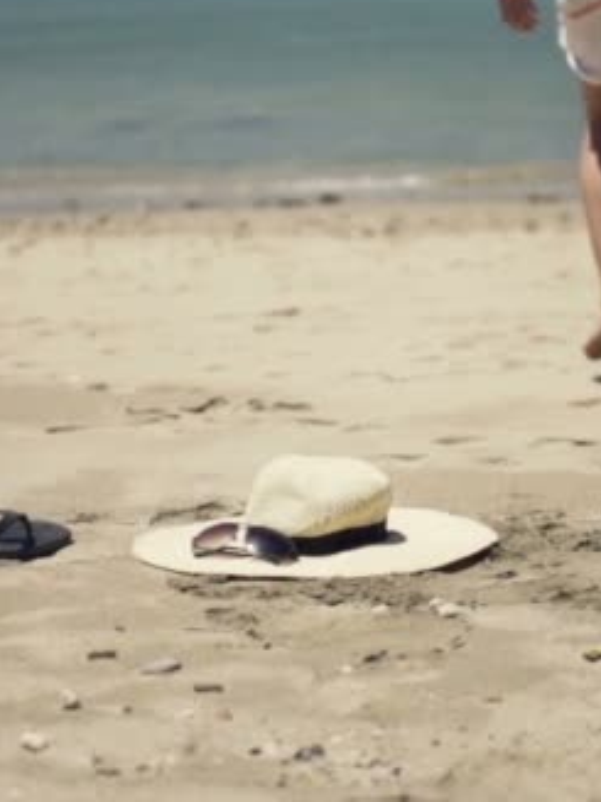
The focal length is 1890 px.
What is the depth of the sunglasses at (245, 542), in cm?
336.7
